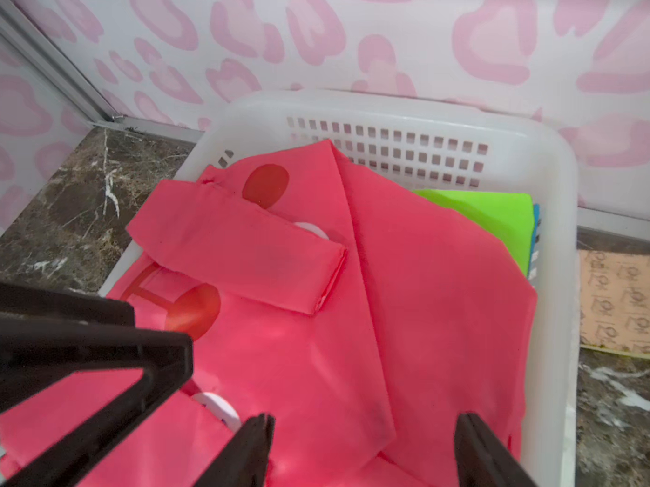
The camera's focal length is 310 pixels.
**Question:** I want to know how far the point at column 163, row 10 is from the camera. (in mm) Answer in JSON.
**Answer:** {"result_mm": 329}

**Question:** Depth estimate for the point at column 522, row 16, please. (in mm) Answer in JSON.
**Answer:** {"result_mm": 198}

**Question:** Work out how far the point at column 299, row 127 is from the camera's viewpoint. (in mm) Answer in JSON.
**Answer:** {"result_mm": 262}

**Question:** how far between the point at column 522, row 16 and the point at column 45, row 154
(in mm) Answer in JSON.
**Answer:** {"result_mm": 617}

**Question:** Compare the depth of the point at column 45, row 154 and the point at column 365, row 183; which is closer to the camera? Answer in JSON.
**Answer:** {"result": "point at column 365, row 183"}

**Question:** What's the distance from my viewpoint to the point at column 589, row 181, in mm? Answer in JSON.
**Answer:** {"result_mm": 264}

**Question:** Could you check if the point at column 253, row 56 is closer to the camera than 200 millimeters? Answer in JSON.
**Answer:** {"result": false}

